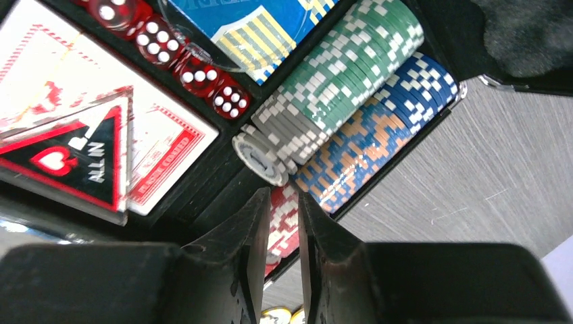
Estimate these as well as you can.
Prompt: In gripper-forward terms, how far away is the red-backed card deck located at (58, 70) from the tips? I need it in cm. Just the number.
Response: 2.2

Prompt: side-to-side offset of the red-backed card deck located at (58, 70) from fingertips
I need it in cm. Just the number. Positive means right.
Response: -9.1

